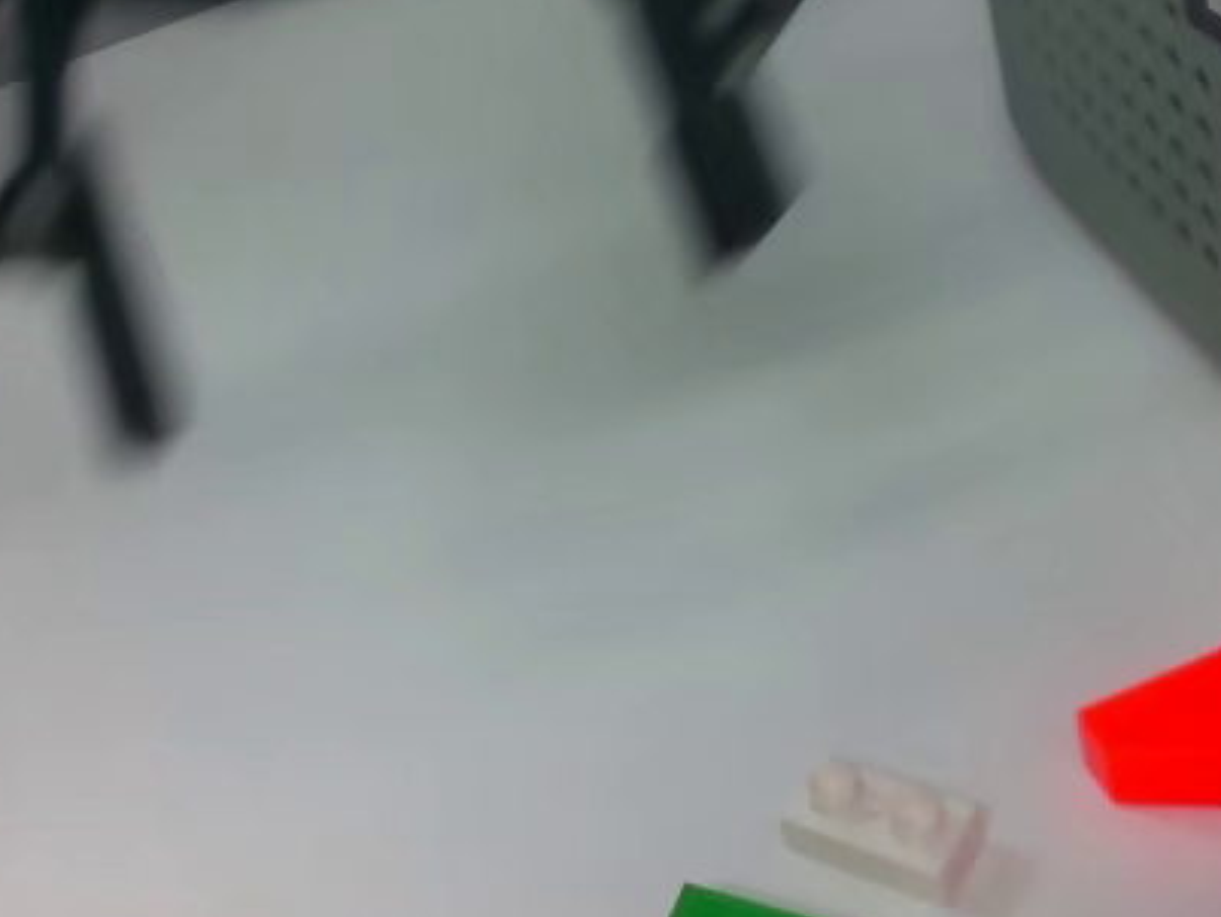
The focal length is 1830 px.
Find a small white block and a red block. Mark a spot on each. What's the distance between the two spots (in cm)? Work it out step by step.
Small white block: at (873, 824), depth ≈ 31.7 cm
Red block: at (1210, 733), depth ≈ 30.3 cm
Offset across the image ≈ 5.6 cm
Depth offset = 31.7 - 30.3 = 1.4 cm
Total distance = √(offset across the image² + depth offset²) = √(5.6² + 1.4²) = 5.8 cm
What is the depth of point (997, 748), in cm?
32.9
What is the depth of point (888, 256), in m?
0.445
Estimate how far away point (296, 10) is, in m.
0.652
